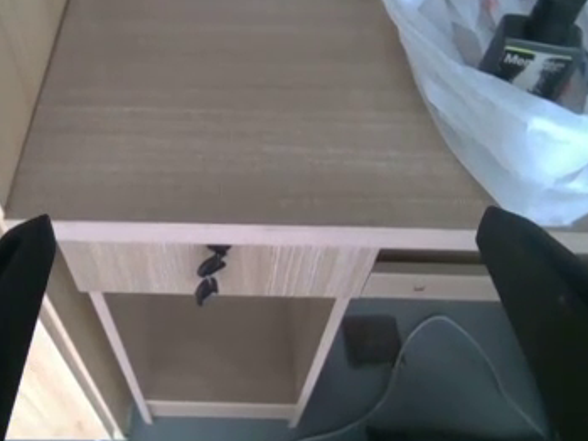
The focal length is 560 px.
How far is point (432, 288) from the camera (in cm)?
55.4
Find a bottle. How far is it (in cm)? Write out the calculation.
Location: (533, 58)
Opposite edges: (507, 15), (581, 51)
Apparent size = √((581 − 507)² + (51 − 15)²) = 82 px
Real size ≈ 6.0 cm
Depth = focal length × real size ÷ apparent size = 560 × 6.0 ÷ 82 = 41.0 cm
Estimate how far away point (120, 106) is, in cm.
51.2
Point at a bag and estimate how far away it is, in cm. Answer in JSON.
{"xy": [561, 159], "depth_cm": 37.5}
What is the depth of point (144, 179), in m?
0.47
